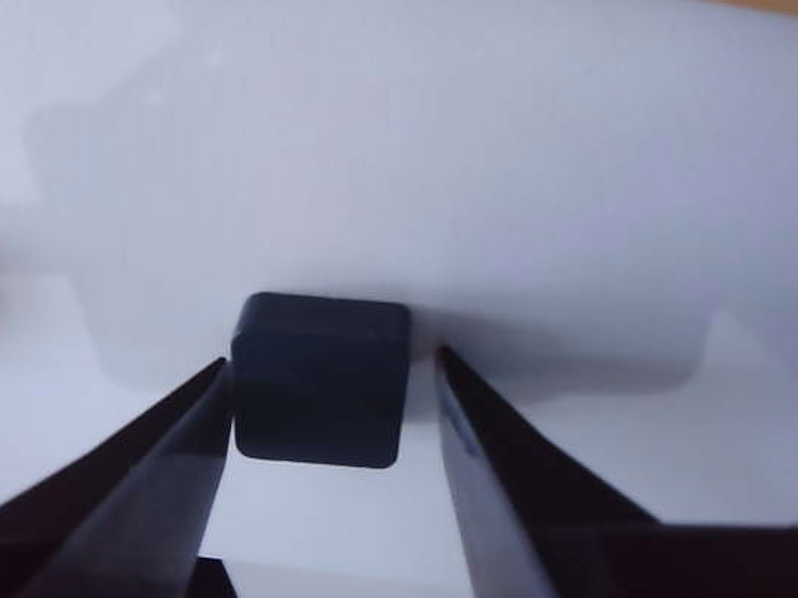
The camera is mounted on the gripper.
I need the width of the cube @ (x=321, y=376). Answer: 3.0 centimetres
